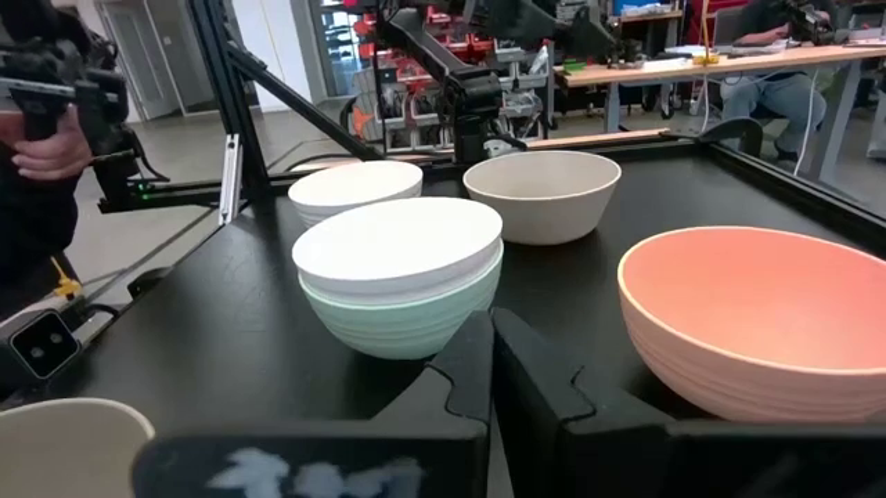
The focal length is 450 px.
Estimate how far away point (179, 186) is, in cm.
77.4
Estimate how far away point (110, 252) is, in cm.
284.7
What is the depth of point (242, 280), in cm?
47.9
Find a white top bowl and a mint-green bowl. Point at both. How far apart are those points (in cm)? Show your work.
White top bowl: at (355, 253), depth ≈ 33.4 cm
Mint-green bowl: at (395, 331), depth ≈ 27.3 cm
Gap across the image ≈ 6.0 cm
Depth gap = 33.4 - 27.3 = 6.1 cm
Straight-line distance = sqrt(gap across the image^2 + depth gap^2) = sqrt(6.0^2 + 6.1^2) = 8.6 cm
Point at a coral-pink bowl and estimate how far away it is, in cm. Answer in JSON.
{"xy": [755, 309], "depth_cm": 30.1}
